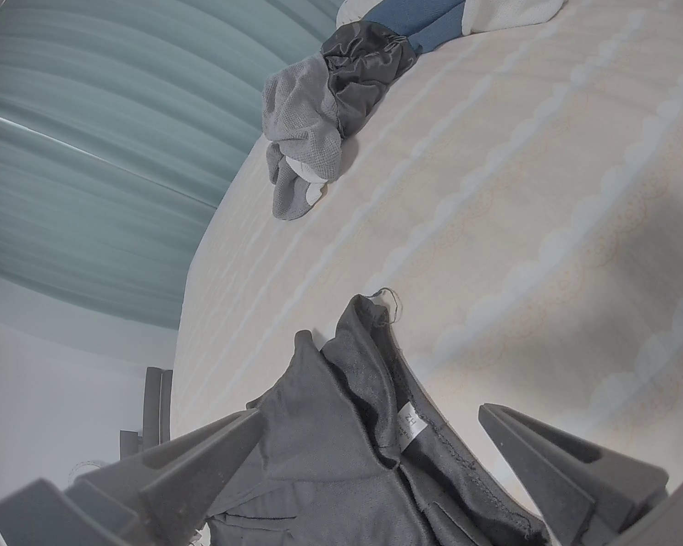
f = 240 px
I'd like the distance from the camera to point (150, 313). Close to 203.7 centimetres.
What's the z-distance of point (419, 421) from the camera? About 12.4 centimetres from the camera.
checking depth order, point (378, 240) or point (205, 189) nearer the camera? Pretty sure it's point (378, 240).
